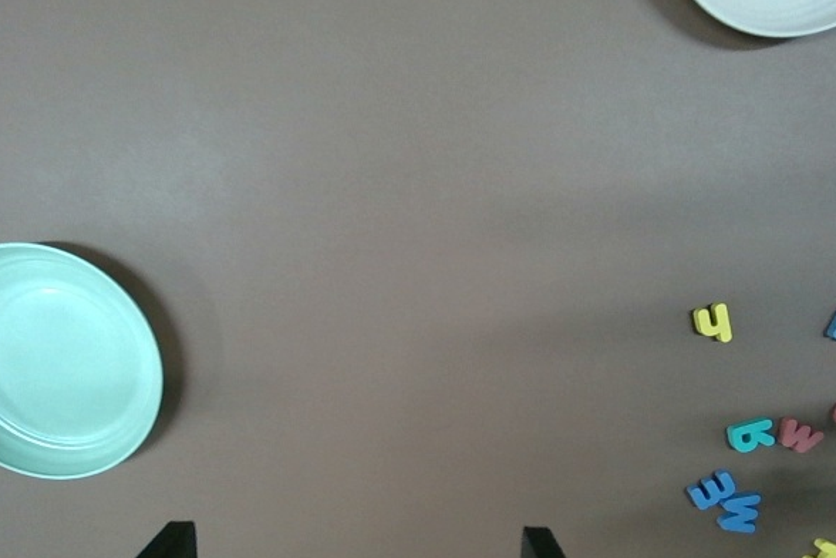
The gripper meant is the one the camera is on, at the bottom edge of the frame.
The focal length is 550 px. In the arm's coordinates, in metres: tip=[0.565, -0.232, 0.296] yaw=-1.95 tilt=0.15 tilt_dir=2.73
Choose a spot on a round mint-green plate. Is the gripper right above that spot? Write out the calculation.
Round mint-green plate: pixel (51, 373)
Spot straight below the gripper: (384, 335)
Gap right in the picture ≈ -0.283 m
Gap up in the picture ≈ -0.029 m
Picture right, in the arm's axes = (cos(yaw), sin(yaw)) = (cos(-1.95), sin(-1.95)) = (-0.370, -0.929)
Picture up, in the arm's axes = (-sin(yaw), cos(yaw)) = (0.929, -0.370)
Move = gap right × picture right + gap up × picture up = -0.283 × (-0.370, -0.929) + (-0.029) × (0.929, -0.370) = (0.078, 0.274) m
Goal = tip + move = (0.565, -0.232) + (0.078, 0.274) = (0.643, 0.042) m
Distance to move = √(0.078² + 0.274²) = 0.285 m
Lined up (within 0.02 m)? 0.285 ≥ 0.02, so no
